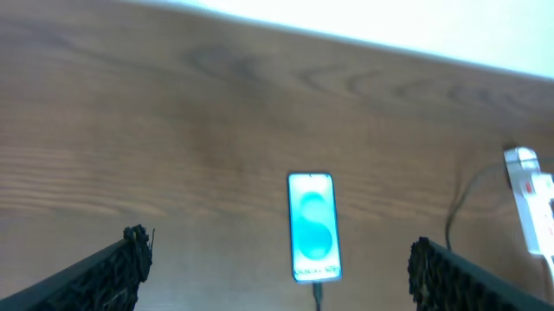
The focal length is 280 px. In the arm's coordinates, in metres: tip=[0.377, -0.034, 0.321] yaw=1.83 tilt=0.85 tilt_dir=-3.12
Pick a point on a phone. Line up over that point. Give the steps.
Phone: at (312, 207)
Spot straight below the gripper: (217, 258)
Gap right in the picture ≈ 0.137 m
Gap up in the picture ≈ 0.075 m
Picture right, in the arm's axes = (cos(yaw), sin(yaw)) = (cos(1.83), sin(1.83)) = (-0.256, 0.967)
Picture up, in the arm's axes = (-sin(yaw), cos(yaw)) = (-0.967, -0.256)
Move = gap right * picture right + gap up * picture up = 0.137 * (-0.256, 0.967) + 0.075 * (-0.967, -0.256) = (-0.108, 0.113) m
Target = tip + move = (0.377, -0.034) + (-0.108, 0.113) = (0.269, 0.079) m
Length of the move = sqrt((-0.108)^2 + 0.113^2) = 0.156 m
Lined up to begin with (within 0.02 m)? 0.156 >= 0.02, so no
